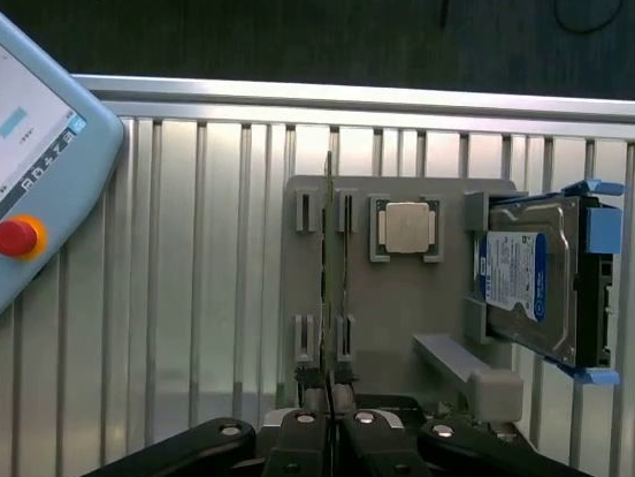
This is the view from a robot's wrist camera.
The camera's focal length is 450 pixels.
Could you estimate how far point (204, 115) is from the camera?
approximately 40.4 centimetres
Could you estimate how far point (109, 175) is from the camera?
approximately 38.8 centimetres
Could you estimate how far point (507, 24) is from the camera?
approximately 129.7 centimetres
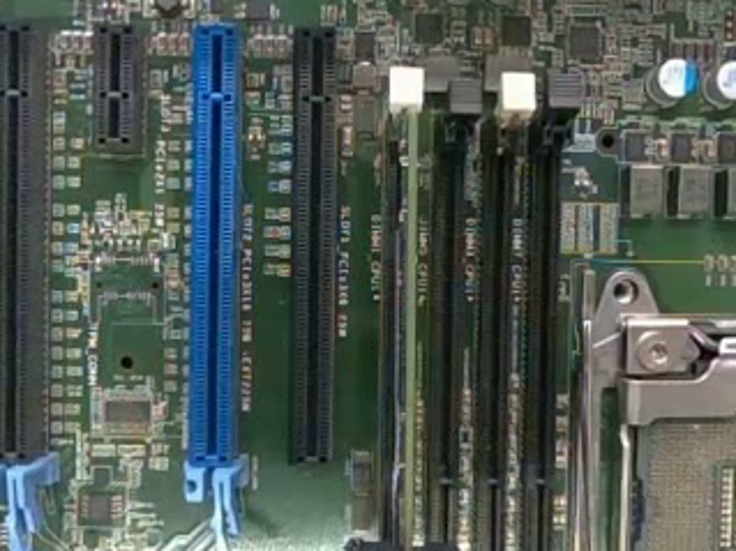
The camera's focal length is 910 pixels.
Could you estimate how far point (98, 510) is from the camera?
approximately 19.4 centimetres
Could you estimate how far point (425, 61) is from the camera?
approximately 19.4 centimetres
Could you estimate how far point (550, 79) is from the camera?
approximately 17.8 centimetres
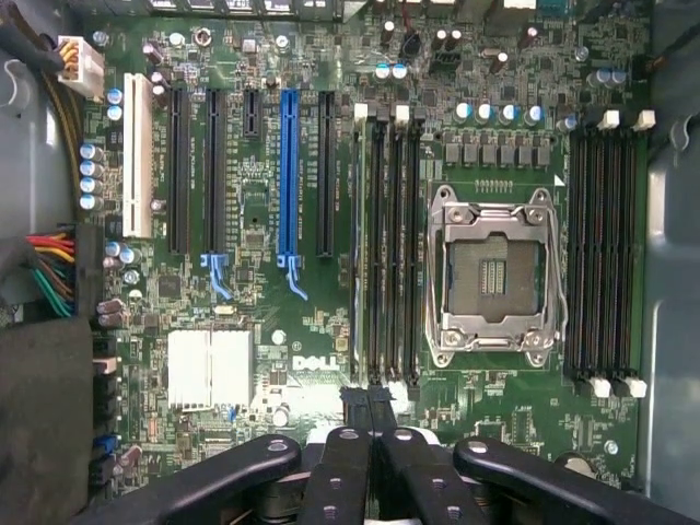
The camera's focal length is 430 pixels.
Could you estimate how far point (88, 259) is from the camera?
approximately 22.3 centimetres
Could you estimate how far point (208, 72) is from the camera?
approximately 23.9 centimetres
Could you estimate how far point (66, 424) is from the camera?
approximately 19.8 centimetres
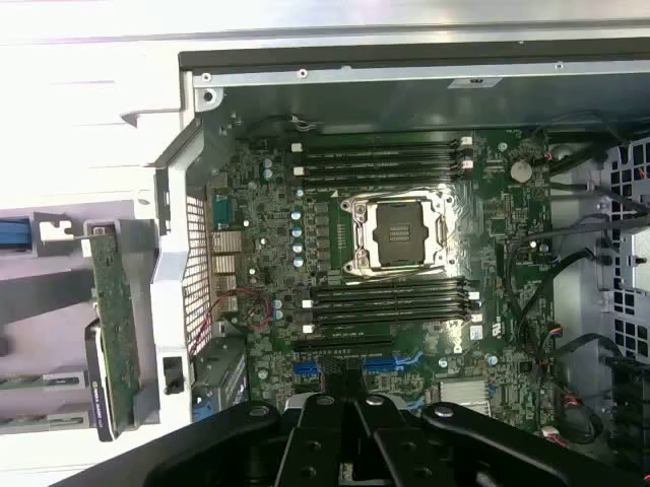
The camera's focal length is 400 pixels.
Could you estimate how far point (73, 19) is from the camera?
approximately 36.6 centimetres
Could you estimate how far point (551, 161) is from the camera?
approximately 36.7 centimetres
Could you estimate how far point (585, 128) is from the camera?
approximately 35.5 centimetres
